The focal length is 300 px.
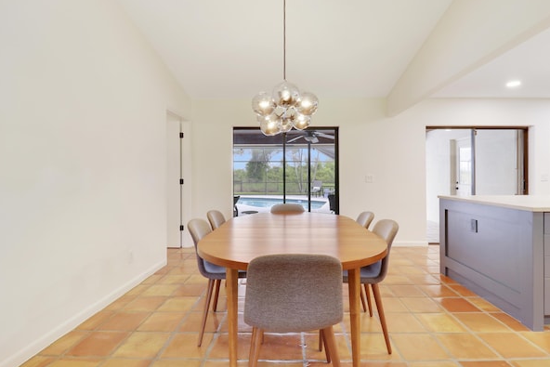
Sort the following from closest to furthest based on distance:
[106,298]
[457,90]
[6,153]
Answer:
[6,153] → [106,298] → [457,90]

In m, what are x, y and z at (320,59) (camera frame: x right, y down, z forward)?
(0.58, -1.60, 3.91)

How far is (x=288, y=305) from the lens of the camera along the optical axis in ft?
4.27

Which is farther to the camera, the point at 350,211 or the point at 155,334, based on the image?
the point at 350,211

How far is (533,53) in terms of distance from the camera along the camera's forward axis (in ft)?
11.0

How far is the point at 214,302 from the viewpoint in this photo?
2481 millimetres

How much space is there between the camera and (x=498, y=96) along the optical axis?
15.3 ft

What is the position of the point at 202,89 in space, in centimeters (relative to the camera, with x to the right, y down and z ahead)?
(-112, -144, 461)

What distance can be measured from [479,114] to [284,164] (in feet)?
10.4

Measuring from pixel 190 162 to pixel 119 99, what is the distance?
1.96 m

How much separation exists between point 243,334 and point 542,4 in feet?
9.51

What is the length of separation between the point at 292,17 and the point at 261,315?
3012 mm

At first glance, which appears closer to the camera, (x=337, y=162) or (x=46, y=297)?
(x=46, y=297)

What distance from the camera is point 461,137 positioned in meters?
6.65

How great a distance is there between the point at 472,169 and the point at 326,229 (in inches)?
175

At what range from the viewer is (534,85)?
4.20 metres

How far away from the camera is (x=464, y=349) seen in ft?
6.23

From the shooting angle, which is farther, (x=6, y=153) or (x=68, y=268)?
(x=68, y=268)

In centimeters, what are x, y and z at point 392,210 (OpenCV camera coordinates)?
(188, 43, 479)

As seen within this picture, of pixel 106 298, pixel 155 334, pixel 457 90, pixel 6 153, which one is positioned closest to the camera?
pixel 6 153

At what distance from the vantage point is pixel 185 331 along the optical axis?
7.08 feet

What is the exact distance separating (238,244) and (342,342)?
1.01 meters

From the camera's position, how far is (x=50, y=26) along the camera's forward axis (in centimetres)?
207
